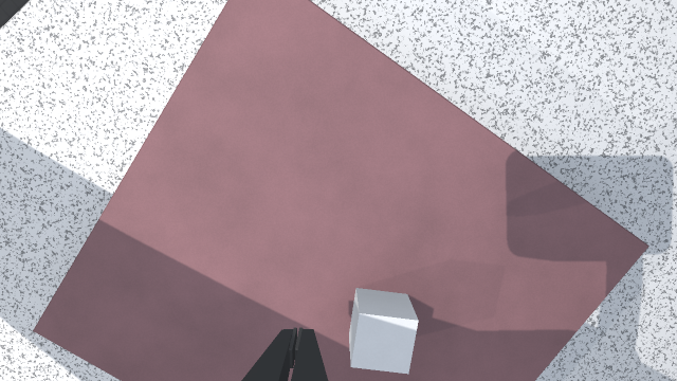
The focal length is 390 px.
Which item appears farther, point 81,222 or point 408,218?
point 81,222

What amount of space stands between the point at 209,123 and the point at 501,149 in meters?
0.15

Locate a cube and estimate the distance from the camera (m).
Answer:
(382, 331), 0.188 m

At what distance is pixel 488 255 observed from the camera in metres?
0.21

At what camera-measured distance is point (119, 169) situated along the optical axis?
0.24 meters

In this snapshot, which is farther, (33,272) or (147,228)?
(33,272)

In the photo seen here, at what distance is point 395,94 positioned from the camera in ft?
0.65

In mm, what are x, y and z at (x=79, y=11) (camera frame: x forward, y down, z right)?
(226, -105, -152)

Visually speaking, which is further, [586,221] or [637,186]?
[637,186]

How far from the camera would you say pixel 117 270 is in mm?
212

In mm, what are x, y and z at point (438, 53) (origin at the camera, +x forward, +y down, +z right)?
(232, -82, 60)

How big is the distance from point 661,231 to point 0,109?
425 mm

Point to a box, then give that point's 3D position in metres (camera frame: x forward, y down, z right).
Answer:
[325, 213], at (0.207, 0.012, -0.007)

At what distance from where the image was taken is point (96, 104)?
23.5cm

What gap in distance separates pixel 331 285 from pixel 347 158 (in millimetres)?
71

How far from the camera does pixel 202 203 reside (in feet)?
0.68

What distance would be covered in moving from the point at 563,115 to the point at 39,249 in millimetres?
345

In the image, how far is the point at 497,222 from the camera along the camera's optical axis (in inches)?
8.24

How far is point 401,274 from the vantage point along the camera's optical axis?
0.21 meters
